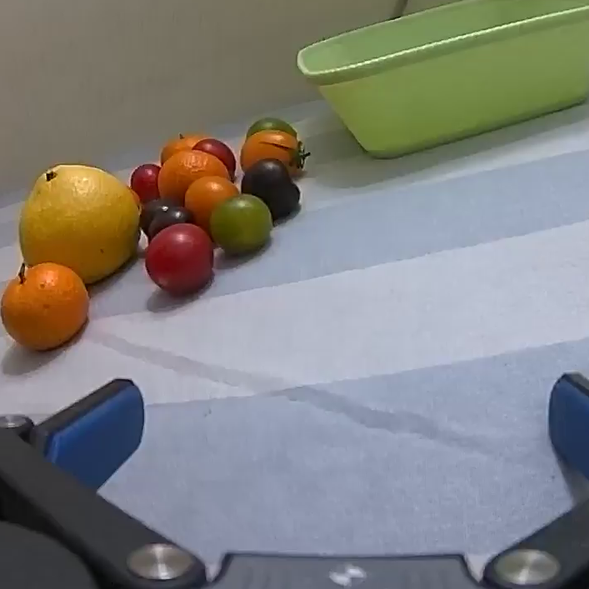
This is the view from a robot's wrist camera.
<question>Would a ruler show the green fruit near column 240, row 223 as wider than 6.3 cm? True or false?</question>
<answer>false</answer>
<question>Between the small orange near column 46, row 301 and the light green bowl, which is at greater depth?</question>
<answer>light green bowl</answer>
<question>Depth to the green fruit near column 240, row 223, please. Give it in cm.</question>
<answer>26.5</answer>
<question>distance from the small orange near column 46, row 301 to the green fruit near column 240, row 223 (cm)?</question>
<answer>9.2</answer>
